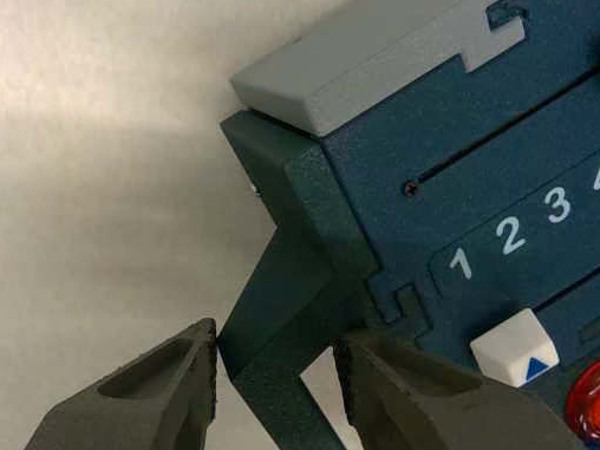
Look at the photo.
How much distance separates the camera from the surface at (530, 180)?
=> approx. 0.143 m
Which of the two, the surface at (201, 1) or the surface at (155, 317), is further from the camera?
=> the surface at (155, 317)
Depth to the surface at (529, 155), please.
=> approx. 0.141 m
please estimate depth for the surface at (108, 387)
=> approx. 0.088 m
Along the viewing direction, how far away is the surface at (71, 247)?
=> approx. 0.180 m
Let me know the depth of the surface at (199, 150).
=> approx. 0.185 m
